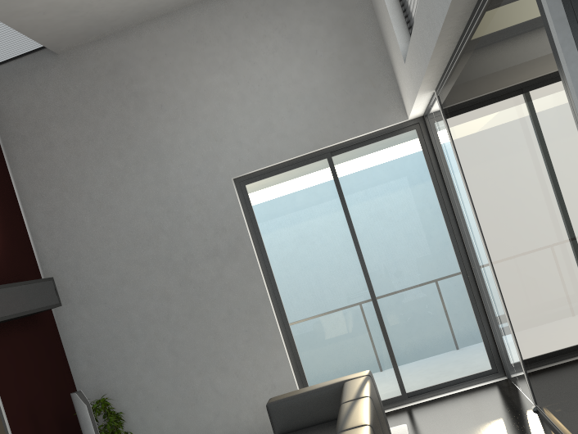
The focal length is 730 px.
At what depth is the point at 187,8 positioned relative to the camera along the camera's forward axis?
7.46 meters

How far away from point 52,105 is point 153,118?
109 centimetres

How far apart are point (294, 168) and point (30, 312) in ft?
9.51

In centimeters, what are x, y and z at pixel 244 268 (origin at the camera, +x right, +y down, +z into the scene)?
(-45, 52, 735)

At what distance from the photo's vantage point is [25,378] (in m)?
6.60

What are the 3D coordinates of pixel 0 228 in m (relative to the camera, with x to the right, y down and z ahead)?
(-2.83, 0.11, 7.06)

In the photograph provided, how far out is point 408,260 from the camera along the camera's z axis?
730cm

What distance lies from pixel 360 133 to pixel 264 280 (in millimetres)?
1759

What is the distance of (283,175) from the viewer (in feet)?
24.4

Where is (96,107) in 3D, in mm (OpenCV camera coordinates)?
(-2000, -1131, 7545)

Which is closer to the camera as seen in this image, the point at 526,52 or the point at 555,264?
the point at 526,52

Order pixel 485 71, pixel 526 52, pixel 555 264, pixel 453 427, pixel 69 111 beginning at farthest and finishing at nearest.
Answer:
pixel 69 111
pixel 453 427
pixel 485 71
pixel 555 264
pixel 526 52

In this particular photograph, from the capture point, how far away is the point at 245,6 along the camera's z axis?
24.3ft

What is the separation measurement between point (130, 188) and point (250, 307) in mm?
1742

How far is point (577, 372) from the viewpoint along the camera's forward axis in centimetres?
397

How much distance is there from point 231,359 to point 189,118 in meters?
2.49

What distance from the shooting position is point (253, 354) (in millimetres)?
7323

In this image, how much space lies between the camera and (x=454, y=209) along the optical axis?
280 inches

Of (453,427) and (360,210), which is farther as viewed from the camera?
(360,210)

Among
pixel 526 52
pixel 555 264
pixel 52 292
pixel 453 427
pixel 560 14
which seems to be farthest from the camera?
pixel 52 292

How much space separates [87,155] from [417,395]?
418 centimetres

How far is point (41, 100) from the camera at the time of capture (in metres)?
7.61
